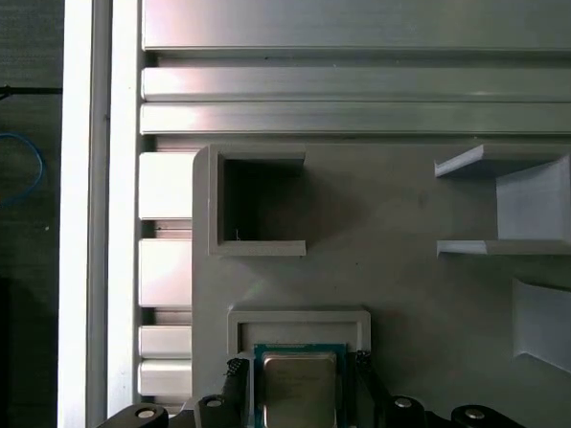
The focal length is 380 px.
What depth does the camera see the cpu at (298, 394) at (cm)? 14.8 centimeters
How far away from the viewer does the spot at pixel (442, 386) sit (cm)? 16.4 centimeters
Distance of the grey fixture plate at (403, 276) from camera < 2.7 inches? No
